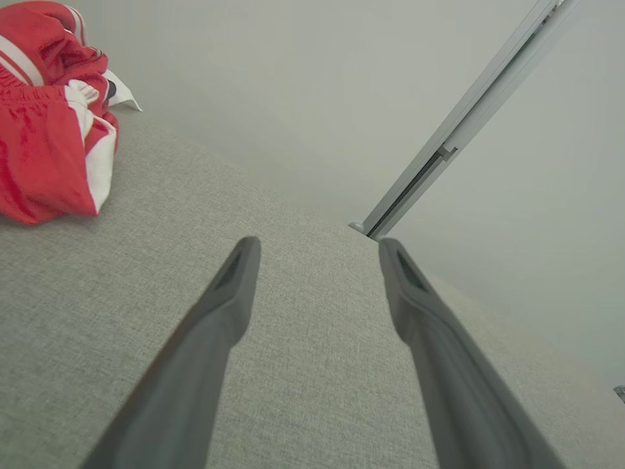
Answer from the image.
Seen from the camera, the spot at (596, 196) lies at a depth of 26 in.
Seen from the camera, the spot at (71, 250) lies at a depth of 8 in.
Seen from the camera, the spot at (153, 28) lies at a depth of 23 in.
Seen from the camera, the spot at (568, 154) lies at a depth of 24 in.
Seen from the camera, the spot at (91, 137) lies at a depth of 9 in.
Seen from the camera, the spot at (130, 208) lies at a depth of 10 in.
